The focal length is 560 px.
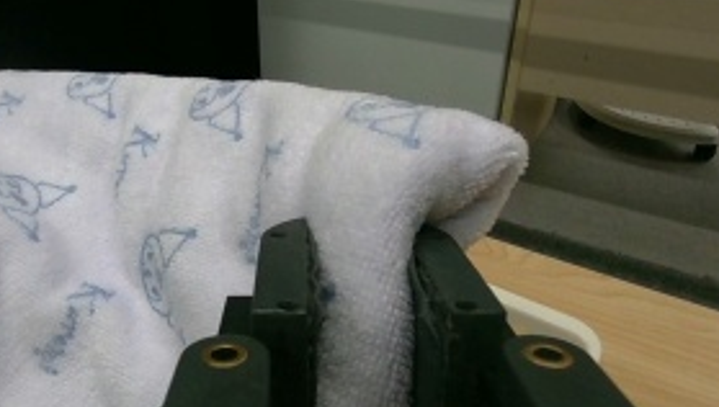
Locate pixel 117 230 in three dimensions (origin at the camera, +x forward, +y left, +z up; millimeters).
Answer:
(136, 61, -7)

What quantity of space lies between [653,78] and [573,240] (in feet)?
1.311

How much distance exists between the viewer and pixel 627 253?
1.373m

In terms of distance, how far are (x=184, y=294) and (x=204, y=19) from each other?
127.9 cm

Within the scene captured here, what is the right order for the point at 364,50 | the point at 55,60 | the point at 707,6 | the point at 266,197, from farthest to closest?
1. the point at 364,50
2. the point at 707,6
3. the point at 55,60
4. the point at 266,197

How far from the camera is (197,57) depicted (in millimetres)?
1289

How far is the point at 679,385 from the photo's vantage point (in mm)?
358

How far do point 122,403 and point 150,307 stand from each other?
2.5 cm

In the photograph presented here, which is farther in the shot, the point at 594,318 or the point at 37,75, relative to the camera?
the point at 594,318

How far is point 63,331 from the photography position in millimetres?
116

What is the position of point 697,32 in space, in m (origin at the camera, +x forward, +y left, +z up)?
(1.178, -0.655, 0.333)

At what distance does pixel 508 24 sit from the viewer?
129.9cm

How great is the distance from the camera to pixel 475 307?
0.251ft

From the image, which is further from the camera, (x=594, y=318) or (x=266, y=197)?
(x=594, y=318)

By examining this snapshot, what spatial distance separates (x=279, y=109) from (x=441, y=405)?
76mm

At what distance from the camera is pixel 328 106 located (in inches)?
4.89

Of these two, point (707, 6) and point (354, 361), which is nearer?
point (354, 361)

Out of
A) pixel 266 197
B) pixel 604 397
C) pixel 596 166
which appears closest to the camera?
pixel 604 397

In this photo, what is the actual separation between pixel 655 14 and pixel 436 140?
128.8 cm

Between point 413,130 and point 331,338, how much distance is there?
38 millimetres

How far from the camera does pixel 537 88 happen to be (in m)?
1.372

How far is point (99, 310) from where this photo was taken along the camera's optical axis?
0.119 m

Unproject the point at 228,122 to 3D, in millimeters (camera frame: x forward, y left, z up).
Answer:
(134, 32, 20)
